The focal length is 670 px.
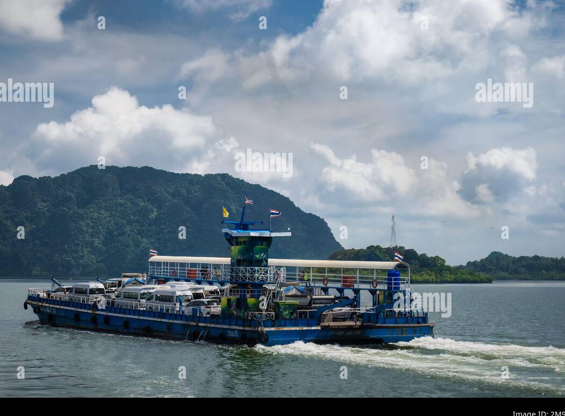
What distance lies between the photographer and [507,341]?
75.8m

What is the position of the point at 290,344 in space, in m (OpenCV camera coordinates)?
(0.76, 12.62, 62.19)

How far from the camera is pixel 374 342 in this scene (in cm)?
6474

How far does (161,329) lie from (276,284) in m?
13.7

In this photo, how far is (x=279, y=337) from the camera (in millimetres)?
61798

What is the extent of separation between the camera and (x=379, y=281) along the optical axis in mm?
70570

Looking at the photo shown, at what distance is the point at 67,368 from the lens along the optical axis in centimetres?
5303

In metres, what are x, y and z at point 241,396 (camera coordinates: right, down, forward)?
(-2.67, 12.38, 44.01)

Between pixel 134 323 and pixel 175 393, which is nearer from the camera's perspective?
pixel 175 393

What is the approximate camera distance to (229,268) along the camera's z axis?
6927 cm

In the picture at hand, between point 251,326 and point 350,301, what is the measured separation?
1100 cm

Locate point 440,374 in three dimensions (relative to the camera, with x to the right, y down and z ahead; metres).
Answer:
(11.37, 11.99, 48.62)

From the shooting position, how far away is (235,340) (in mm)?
63294

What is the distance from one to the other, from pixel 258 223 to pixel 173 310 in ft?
47.0

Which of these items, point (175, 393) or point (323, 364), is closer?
point (175, 393)

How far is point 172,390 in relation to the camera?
45501 millimetres

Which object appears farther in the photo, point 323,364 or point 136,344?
point 136,344

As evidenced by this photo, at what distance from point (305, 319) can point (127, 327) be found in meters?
22.6

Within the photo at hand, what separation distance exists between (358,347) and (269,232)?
14454mm

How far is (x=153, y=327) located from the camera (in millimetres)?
71917

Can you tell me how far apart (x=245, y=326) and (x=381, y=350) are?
1269 centimetres
